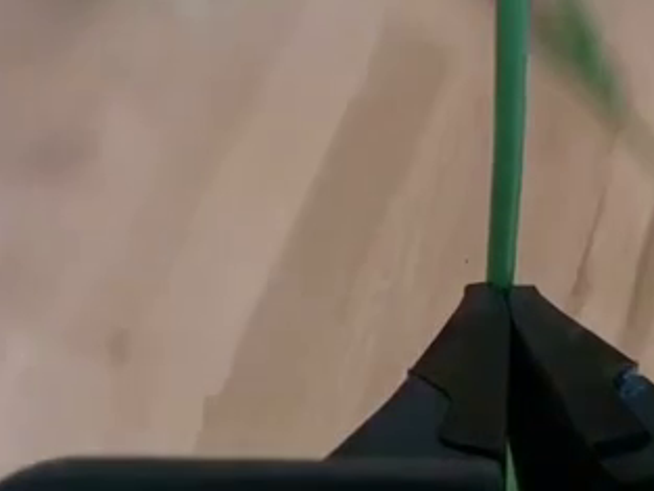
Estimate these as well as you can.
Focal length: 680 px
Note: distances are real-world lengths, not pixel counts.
**So how far is point <151, 477> from point <228, 57>?**
about 365 millimeters

**Which one's further back, point <642, 316> or point <151, 477>?**
point <642, 316>

**Report the depth value at point <212, 51>.**
about 379 millimeters

**How distant is point <640, 157> from point <141, 239>?**
about 345 millimeters

**Is point <272, 218> at less than 300 millimeters from the camera? Return a boolean.**
false

